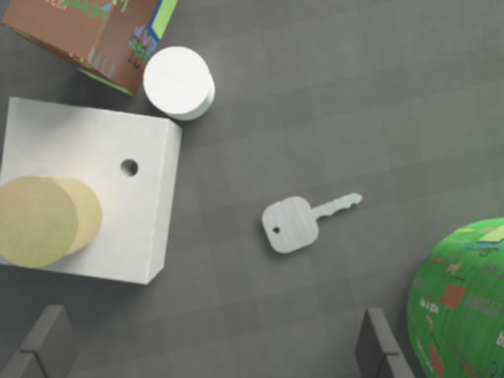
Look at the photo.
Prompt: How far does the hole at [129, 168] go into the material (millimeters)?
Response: 13 mm

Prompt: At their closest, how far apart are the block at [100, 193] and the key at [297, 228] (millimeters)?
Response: 49 mm

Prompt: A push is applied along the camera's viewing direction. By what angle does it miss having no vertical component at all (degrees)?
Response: 88 deg

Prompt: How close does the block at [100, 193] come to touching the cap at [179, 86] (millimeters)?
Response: 5 mm

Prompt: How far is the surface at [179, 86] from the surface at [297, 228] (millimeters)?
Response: 94 mm

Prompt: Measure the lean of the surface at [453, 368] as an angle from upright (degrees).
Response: 10 deg

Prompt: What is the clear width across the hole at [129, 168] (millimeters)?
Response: 8 mm

